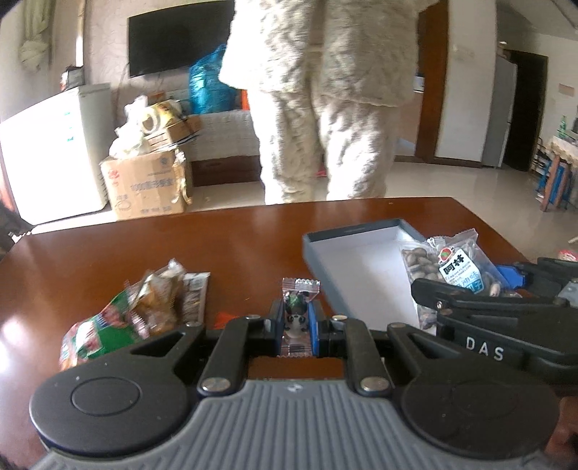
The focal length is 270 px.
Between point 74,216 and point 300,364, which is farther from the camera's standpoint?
point 74,216

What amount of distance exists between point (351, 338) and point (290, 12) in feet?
1.874

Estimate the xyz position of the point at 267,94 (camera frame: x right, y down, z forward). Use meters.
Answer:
(-0.068, -0.379, 0.622)

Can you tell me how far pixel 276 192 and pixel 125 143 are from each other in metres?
1.048

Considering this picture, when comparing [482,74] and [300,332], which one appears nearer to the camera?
[300,332]

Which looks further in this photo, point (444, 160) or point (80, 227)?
point (444, 160)

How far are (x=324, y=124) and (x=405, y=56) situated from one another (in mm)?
284

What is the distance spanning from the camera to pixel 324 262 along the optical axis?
38.8 centimetres

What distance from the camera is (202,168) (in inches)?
67.72

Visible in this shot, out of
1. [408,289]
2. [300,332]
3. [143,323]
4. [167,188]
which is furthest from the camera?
[167,188]

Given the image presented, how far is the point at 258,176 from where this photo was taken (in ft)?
6.001

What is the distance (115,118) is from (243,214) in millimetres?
1945

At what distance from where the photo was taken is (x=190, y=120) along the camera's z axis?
1364 millimetres

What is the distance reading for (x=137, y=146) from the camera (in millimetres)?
1244

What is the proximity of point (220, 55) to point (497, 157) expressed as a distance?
333.7cm

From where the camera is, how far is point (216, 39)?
1.503 m

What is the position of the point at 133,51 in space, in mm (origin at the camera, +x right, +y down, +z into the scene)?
(-1229, -1437, 1383)

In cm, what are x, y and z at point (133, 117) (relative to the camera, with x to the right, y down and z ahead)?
(-90.8, -69.3, 120.4)

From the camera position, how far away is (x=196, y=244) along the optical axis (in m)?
0.430

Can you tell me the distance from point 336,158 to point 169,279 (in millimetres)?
561

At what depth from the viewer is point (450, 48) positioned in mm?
1767

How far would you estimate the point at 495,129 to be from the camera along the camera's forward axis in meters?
2.350

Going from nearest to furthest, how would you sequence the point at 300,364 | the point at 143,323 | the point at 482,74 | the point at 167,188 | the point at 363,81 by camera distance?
the point at 143,323 → the point at 300,364 → the point at 363,81 → the point at 167,188 → the point at 482,74
